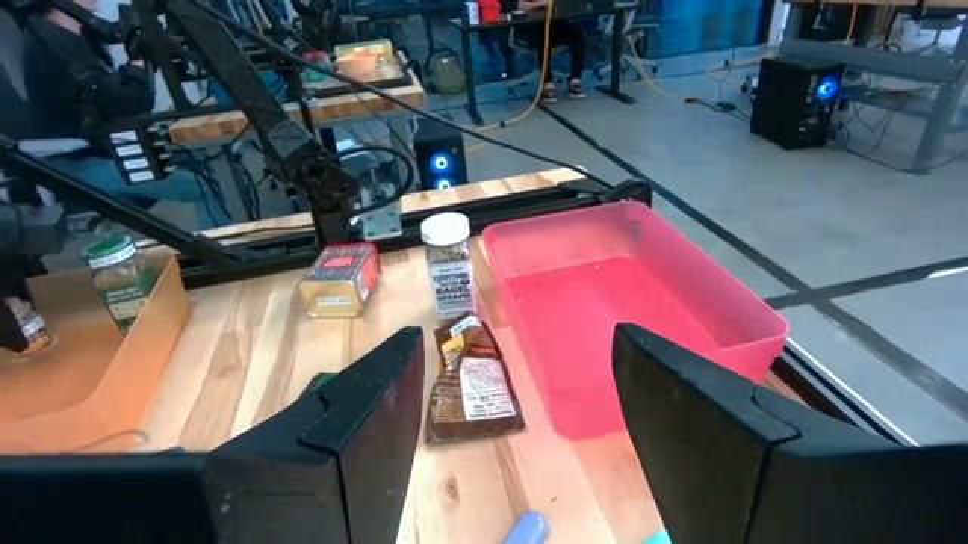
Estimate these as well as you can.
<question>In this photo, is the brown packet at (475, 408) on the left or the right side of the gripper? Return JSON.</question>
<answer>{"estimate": "left"}</answer>
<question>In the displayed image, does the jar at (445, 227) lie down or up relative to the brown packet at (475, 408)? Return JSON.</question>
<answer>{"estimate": "up"}</answer>
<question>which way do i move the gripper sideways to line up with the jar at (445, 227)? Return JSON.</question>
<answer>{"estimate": "left"}</answer>
